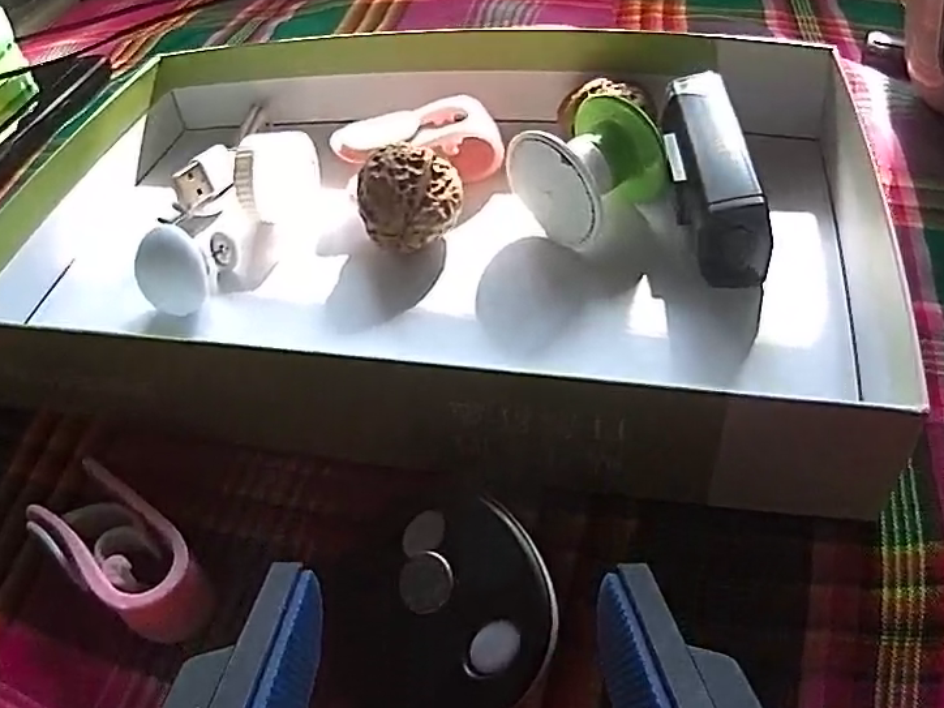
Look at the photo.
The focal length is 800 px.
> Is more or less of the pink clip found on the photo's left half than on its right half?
more
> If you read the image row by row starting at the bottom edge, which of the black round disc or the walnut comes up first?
the black round disc
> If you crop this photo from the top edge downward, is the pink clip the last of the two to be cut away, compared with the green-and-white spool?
yes
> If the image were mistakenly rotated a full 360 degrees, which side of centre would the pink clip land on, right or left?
left
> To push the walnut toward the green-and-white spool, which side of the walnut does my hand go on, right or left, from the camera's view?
left
